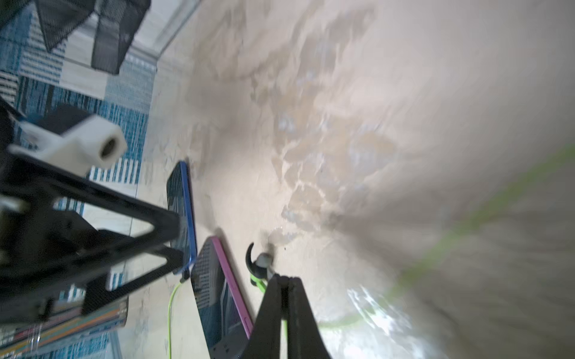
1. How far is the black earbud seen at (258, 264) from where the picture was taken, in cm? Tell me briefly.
16.5 cm or so.
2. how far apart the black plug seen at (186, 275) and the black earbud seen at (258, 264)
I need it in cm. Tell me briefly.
15.7 cm
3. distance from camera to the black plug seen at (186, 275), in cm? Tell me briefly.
26.6 cm or so.
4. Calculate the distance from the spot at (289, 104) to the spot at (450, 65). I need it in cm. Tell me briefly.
Approximately 10.8 cm.
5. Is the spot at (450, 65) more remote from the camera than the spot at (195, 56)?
No.
